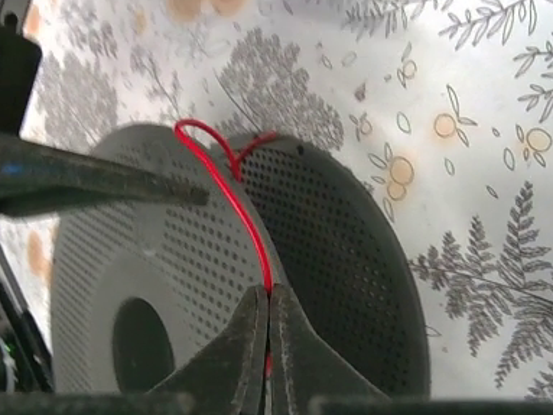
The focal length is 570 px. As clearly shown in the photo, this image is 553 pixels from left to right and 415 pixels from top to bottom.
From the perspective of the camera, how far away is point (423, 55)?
207 millimetres

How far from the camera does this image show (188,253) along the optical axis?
20.4 cm

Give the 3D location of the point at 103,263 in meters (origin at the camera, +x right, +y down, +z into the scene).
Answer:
(-0.078, 0.025, 0.254)

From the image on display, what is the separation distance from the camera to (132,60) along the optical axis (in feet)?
1.198

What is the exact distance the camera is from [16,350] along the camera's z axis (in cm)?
53.9

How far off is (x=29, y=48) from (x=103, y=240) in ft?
0.300

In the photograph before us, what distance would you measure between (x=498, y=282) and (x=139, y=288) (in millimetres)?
138

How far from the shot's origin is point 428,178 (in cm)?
20.7

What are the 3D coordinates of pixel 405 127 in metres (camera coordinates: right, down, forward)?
(0.048, -0.030, 0.214)

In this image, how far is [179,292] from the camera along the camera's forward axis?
21.0cm

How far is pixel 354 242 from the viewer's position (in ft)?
0.754

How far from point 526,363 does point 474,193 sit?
58 mm

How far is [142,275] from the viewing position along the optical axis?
0.230m

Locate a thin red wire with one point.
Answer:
(240, 211)

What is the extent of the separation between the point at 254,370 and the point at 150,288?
146 millimetres

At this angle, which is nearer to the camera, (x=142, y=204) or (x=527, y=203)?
(x=527, y=203)

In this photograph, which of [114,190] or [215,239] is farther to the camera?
[215,239]

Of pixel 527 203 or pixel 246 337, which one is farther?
pixel 527 203
